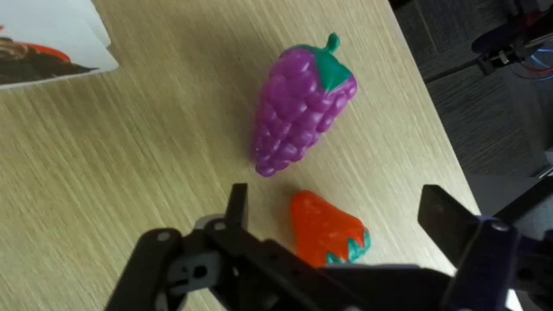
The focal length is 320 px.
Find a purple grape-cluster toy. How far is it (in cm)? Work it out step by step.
Pixel: (298, 112)
Endpoints: (253, 156), (333, 54)
Size in the image = √((333 − 253)² + (156 − 54)²) = 130 px
True size ≈ 7.0 cm
Depth = focal length × true size / size in the image = 320 × 7.0 / 130 = 17.2 cm
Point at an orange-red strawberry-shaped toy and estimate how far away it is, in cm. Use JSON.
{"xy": [322, 229], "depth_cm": 17.4}
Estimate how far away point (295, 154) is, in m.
0.18
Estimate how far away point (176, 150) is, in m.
0.19
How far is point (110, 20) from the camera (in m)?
0.17
